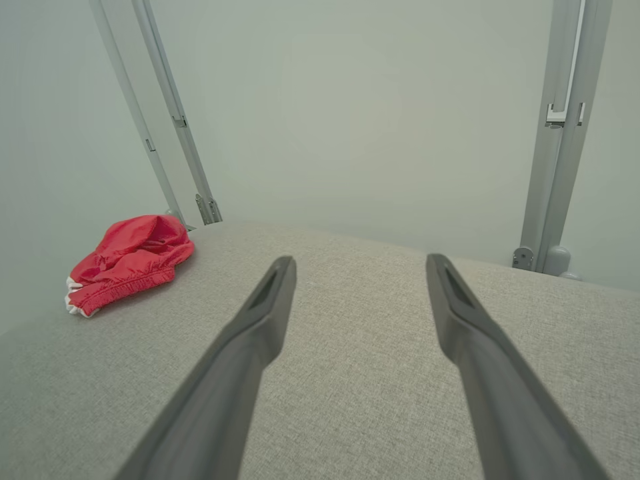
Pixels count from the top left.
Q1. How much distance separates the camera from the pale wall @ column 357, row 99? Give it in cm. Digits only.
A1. 68.0

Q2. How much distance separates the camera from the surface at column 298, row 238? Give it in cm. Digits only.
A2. 51.4

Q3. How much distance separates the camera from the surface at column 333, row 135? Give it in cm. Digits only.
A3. 75.8

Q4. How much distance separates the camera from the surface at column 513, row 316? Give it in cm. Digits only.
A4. 29.3

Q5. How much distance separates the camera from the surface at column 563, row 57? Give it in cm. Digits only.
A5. 44.8

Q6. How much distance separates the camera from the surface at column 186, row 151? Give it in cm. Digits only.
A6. 111.3

